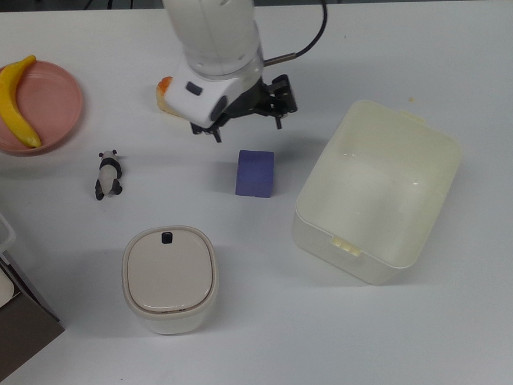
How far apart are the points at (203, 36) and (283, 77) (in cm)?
20.5
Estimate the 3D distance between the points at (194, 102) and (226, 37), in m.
0.093
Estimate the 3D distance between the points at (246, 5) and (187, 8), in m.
0.064
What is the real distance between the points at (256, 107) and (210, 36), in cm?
19.8
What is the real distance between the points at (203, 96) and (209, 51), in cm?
6.1
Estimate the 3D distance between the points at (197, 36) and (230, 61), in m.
0.057
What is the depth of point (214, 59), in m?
0.559
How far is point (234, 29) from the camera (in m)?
0.520
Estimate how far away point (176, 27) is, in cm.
52.4
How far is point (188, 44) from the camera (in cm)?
54.2
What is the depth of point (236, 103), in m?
0.652
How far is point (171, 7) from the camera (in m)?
0.499
